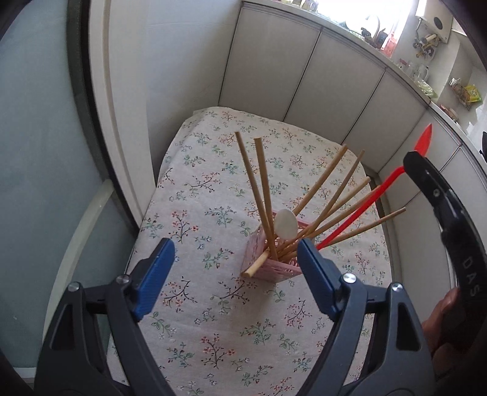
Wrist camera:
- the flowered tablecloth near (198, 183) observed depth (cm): 37.2
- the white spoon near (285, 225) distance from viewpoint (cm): 19.9
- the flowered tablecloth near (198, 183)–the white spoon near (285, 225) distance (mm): 223
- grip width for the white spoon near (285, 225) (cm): 2.8
